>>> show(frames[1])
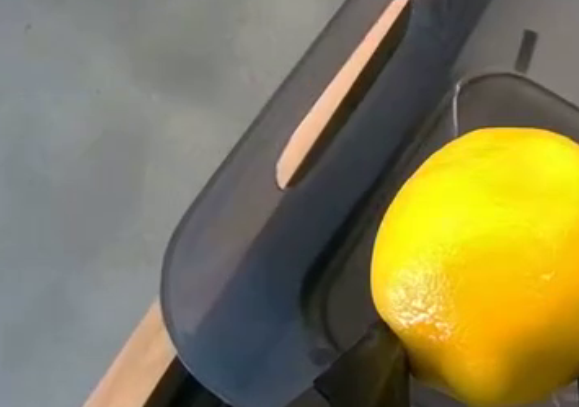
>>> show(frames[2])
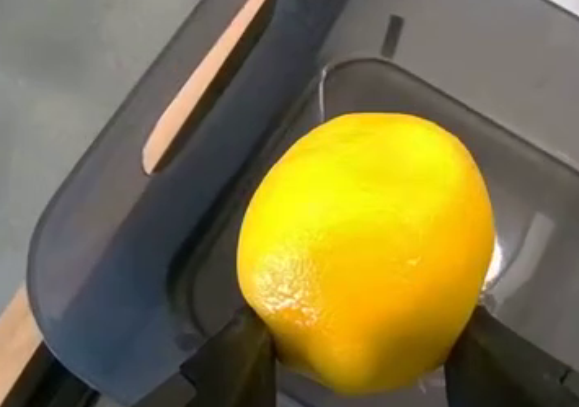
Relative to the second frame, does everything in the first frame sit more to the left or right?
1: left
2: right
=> 2: right
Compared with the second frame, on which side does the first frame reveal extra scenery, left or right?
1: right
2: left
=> 2: left
